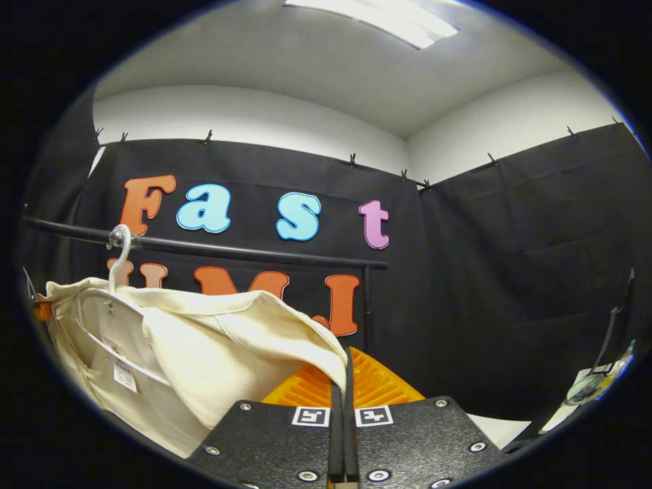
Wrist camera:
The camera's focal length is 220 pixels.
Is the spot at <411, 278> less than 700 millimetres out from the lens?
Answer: No
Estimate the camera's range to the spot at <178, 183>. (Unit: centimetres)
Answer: 78.1 centimetres
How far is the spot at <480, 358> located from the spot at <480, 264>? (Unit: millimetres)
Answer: 562 millimetres
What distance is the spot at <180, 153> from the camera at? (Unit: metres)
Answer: 0.821 metres
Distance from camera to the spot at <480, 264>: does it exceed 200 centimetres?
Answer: No
